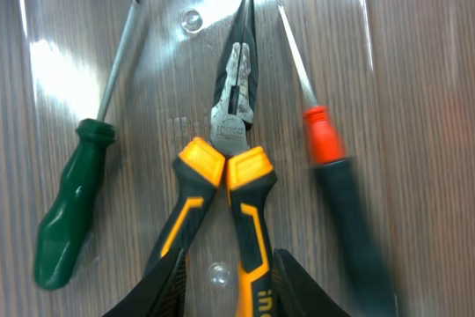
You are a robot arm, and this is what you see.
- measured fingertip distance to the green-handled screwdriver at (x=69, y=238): 74 mm
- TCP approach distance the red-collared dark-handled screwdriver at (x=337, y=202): 36 mm
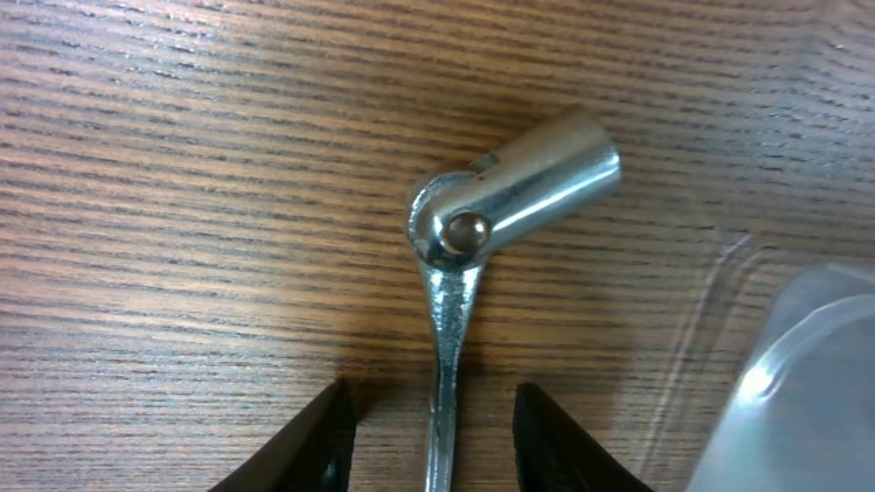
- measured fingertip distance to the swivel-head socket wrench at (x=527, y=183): 52 mm
